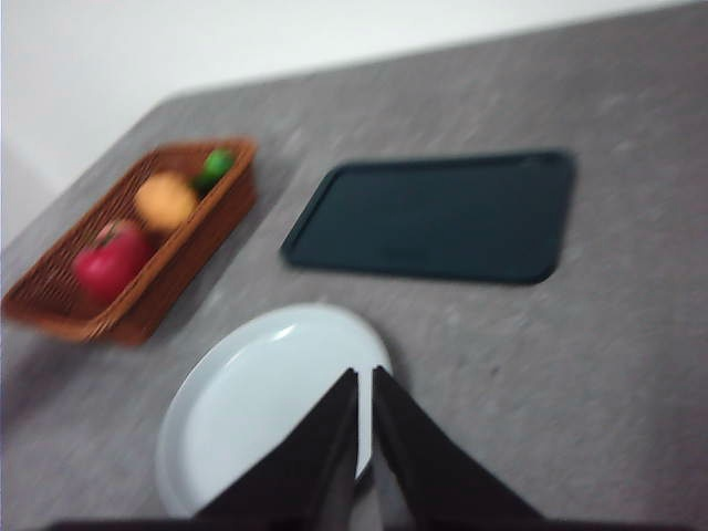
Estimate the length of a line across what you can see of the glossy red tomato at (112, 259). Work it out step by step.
Physical size: about 8.7 cm
Endpoints: (84, 288), (141, 231)
Size in pixels = sqrt((141 - 84)^2 + (288 - 231)^2) = 81 px
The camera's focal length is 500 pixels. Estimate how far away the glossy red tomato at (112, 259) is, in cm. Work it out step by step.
Depth = focal length * physical size / size in pixels = 500 * 8.7 / 81 = 53.7 cm
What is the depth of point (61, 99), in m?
1.063
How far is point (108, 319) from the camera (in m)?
0.440
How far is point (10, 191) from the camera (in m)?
1.116
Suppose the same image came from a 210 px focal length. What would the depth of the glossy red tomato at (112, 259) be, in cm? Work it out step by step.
Depth = focal length * physical size / size in pixels = 210 * 8.7 / 81 = 22.6 cm
